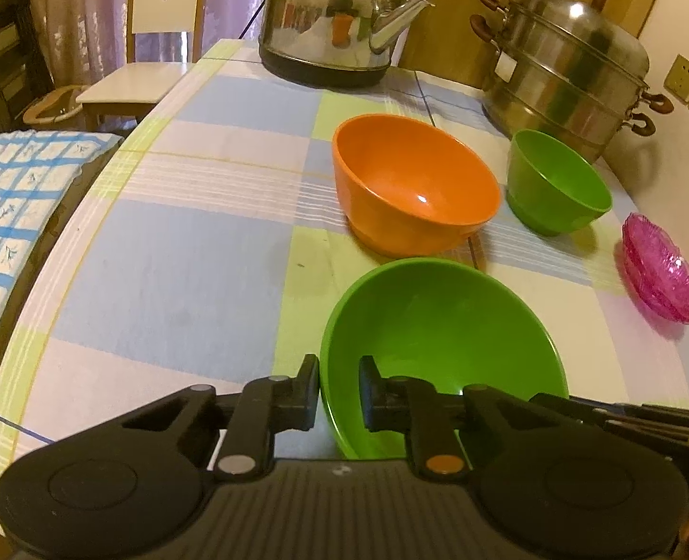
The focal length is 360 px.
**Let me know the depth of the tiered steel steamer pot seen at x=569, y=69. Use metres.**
0.378

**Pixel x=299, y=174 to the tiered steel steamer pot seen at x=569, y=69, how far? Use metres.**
0.428

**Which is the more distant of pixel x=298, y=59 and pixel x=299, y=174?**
pixel x=298, y=59

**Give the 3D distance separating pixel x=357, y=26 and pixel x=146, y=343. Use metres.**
0.475

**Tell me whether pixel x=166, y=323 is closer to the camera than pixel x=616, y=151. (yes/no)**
Yes

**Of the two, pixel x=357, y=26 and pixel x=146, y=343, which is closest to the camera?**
pixel x=146, y=343

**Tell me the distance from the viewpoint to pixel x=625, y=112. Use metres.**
0.399

